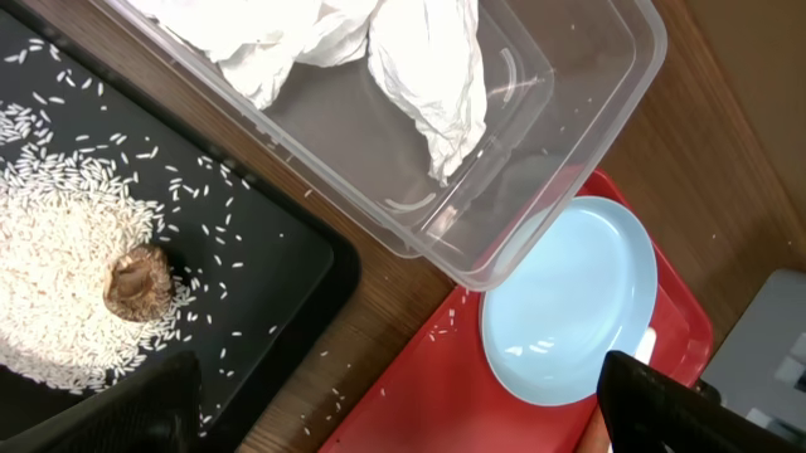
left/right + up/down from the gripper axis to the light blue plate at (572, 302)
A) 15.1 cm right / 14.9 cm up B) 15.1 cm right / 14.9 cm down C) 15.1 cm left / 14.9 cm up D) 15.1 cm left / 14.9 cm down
B
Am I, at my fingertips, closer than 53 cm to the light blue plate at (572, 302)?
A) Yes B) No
A
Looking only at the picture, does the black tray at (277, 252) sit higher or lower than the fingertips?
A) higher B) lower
A
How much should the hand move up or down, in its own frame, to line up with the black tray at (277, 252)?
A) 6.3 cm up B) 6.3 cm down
B
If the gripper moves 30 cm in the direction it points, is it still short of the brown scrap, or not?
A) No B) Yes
A
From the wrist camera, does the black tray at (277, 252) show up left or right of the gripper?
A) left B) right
A
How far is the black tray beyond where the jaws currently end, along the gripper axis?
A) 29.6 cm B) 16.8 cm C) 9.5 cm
B
